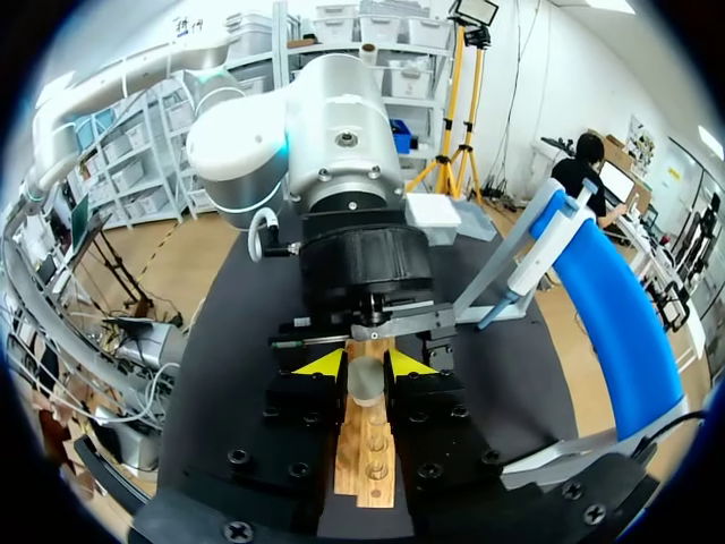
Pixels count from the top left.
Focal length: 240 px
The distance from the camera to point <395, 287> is 9.6 cm.
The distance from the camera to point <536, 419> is 24.3 cm.
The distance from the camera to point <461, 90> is 159.5 cm.
